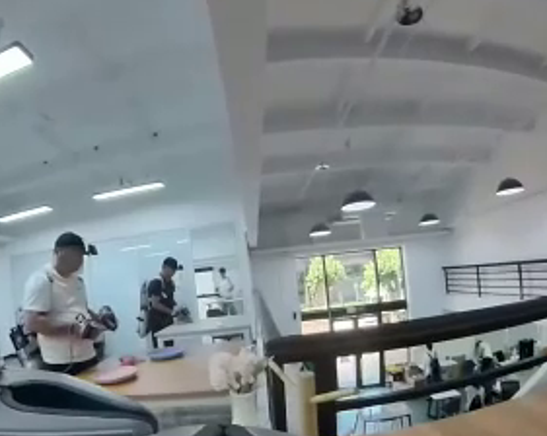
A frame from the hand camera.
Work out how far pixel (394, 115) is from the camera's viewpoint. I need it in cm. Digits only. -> 495.1
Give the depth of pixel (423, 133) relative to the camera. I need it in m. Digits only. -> 5.582
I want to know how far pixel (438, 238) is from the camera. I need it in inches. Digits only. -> 300.9
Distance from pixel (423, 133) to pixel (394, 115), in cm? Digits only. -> 105.8
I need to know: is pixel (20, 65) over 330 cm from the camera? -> no
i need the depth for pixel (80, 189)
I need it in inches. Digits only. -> 207.2
